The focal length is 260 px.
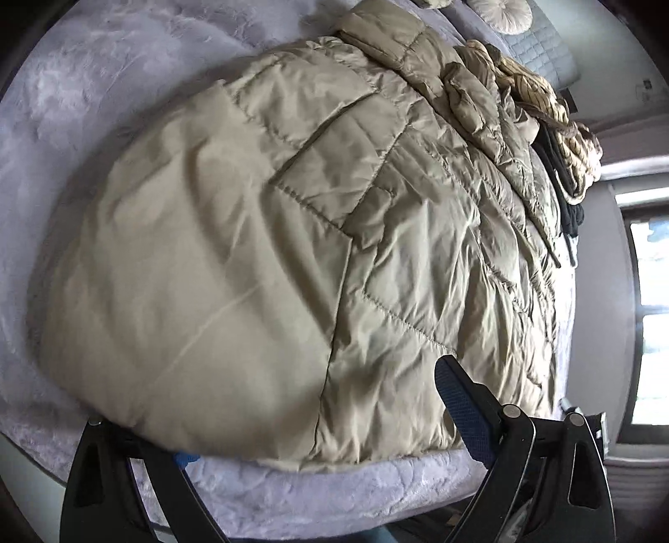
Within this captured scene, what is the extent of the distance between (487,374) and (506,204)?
0.214 meters

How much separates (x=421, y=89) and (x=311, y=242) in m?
0.238

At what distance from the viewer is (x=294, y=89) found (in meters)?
0.106

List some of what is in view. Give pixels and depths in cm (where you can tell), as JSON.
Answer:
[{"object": "round cream cushion", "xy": [501, 15]}, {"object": "beige quilted puffer jacket", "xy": [292, 233], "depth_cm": 9.0}, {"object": "window", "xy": [652, 317]}, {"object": "grey quilted headboard", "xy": [543, 50]}, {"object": "lavender plush bedspread", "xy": [104, 84]}]

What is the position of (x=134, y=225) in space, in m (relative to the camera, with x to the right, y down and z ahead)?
(-0.058, -0.016, 0.056)

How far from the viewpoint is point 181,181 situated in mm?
66

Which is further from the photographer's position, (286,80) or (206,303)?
(286,80)

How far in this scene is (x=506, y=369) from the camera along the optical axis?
16.8 centimetres

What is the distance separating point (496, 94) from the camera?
287 mm

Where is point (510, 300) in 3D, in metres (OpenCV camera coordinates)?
(0.153, 0.016, 0.191)

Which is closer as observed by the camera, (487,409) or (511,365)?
(487,409)

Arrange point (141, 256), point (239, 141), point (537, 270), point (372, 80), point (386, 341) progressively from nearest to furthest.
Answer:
1. point (141, 256)
2. point (239, 141)
3. point (386, 341)
4. point (372, 80)
5. point (537, 270)

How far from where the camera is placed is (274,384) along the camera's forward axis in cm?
7.6

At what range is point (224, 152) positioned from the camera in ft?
0.257

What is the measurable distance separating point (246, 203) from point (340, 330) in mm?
56

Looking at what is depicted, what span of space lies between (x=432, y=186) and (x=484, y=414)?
12.8 centimetres

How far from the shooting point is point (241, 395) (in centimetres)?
6.8

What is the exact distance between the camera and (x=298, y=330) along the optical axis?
0.084m
